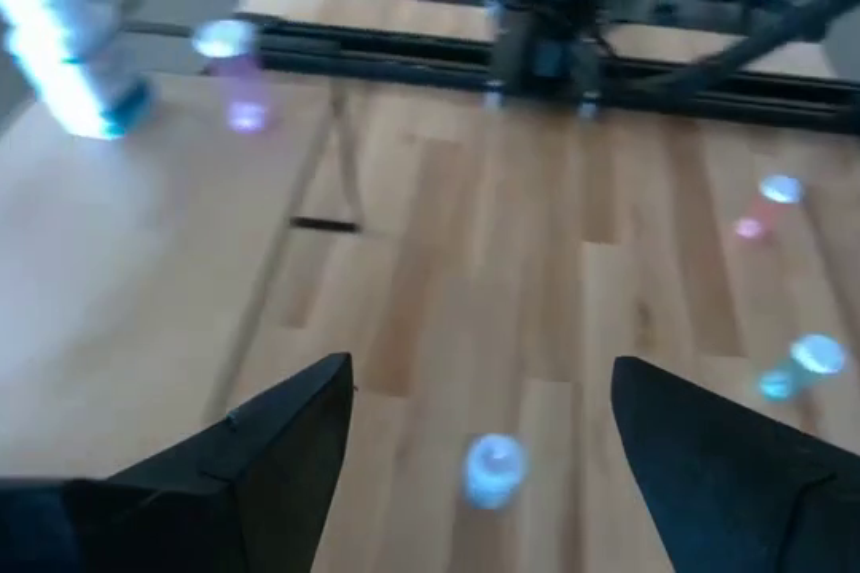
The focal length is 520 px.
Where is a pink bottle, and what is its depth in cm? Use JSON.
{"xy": [781, 191], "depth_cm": 43.5}
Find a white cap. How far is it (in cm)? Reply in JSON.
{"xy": [816, 350], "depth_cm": 35.0}
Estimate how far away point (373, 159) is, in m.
0.524
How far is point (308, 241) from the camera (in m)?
0.465
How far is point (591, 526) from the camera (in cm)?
34.2
